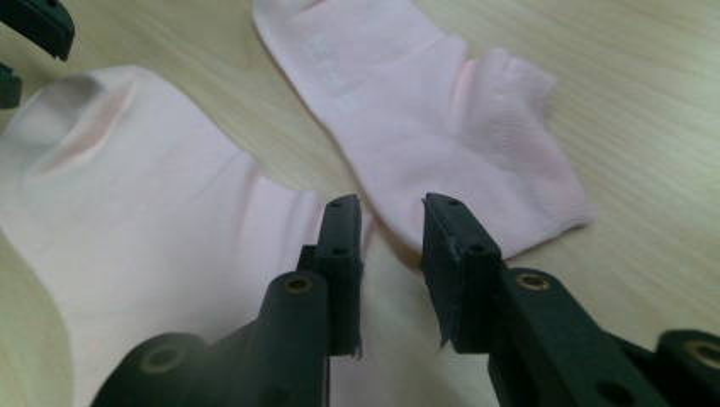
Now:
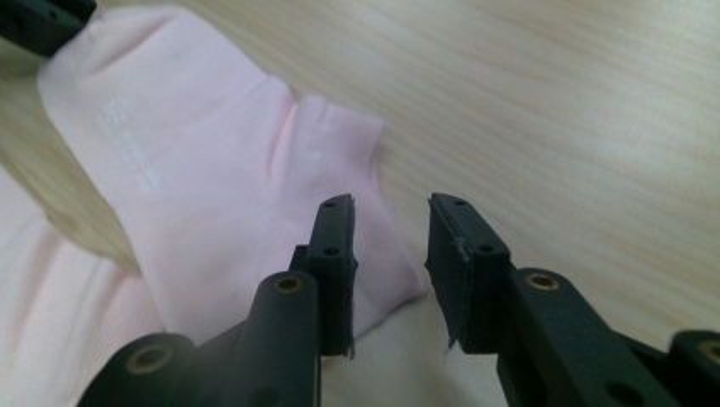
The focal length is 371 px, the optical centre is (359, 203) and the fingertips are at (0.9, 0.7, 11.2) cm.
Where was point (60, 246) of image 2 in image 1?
[257, 180]
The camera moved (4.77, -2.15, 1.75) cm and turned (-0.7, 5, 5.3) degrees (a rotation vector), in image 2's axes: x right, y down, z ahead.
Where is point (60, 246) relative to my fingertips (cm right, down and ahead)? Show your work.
Match in image 1: (257, 180)
Lens distortion: small
Without the rotation = (257, 180) rotated by (0.7, -5, -5.3) degrees = (219, 186)
Parallax in x = 219 - 60 = 159 px
Pixels from centre = 219 - 359 = -140 px
Depth = (focal length · move right - pixels from centre · move ahead) / parallax = (371 · 4.77 - (-140) · 1.75) / 159 = (1769.67 - (-245)) / 159 = 2014.67 / 159 = 12.7 cm
Right of the camera ≈ -10.4 cm
Down from the camera ≈ 1.5 cm
From the fingertips = (right, down, depth) - fingertips = (-10.4, 1.5, 12.7) - (0.9, 0.7, 11.2) = (-11.3, 0.8, 1.5) cm
If I closed now, would that point be between the fingertips? no
